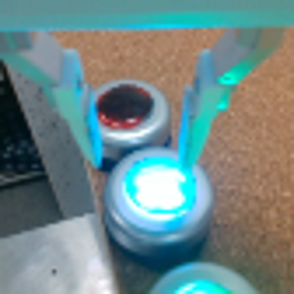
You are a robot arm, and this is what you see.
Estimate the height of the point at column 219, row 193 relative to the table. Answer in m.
Measured up from the table, the point at column 219, row 193 is at 0.00m.

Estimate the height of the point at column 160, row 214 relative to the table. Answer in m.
Relative to the table, the height of the point at column 160, row 214 is 0.04m.

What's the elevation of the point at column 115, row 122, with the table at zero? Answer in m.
Relative to the table, the height of the point at column 115, row 122 is 0.04m.

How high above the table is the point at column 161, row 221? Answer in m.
Relative to the table, the height of the point at column 161, row 221 is 0.04m.

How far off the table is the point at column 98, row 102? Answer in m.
Relative to the table, the height of the point at column 98, row 102 is 0.04m.

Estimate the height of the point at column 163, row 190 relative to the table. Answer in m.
Relative to the table, the height of the point at column 163, row 190 is 0.04m.

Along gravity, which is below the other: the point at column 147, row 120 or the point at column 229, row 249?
Of the point at column 147, row 120 and the point at column 229, row 249, the point at column 229, row 249 is lower.

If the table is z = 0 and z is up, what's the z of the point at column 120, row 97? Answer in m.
Relative to the table, the height of the point at column 120, row 97 is 0.04m.

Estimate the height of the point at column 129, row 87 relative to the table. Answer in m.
The point at column 129, row 87 is 0.04m above the table.

